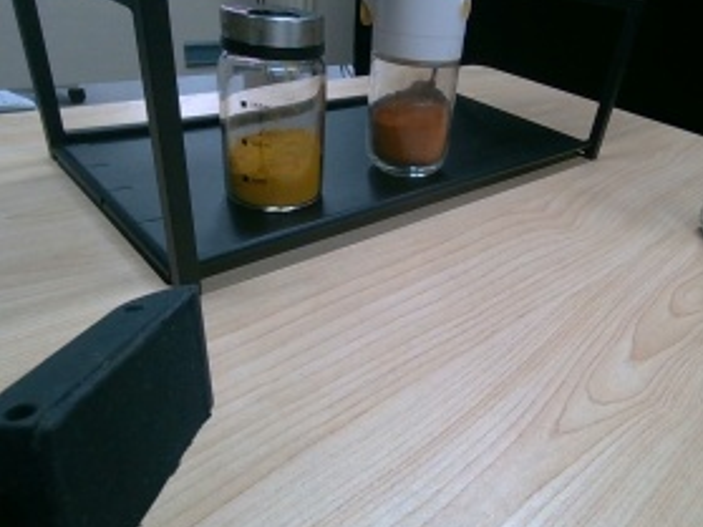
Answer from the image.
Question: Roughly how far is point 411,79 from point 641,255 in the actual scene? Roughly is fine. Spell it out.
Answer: twenty-three centimetres

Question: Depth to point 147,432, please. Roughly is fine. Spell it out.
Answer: eight centimetres

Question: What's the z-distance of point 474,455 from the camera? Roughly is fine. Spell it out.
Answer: twenty-four centimetres

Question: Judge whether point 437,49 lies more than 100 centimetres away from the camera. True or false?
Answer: false

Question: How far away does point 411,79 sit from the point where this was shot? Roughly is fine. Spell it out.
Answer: forty-four centimetres

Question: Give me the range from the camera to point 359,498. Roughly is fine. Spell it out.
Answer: twenty-two centimetres

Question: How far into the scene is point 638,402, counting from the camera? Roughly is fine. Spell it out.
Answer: twenty-seven centimetres

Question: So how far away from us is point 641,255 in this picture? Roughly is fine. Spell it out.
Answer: forty-one centimetres

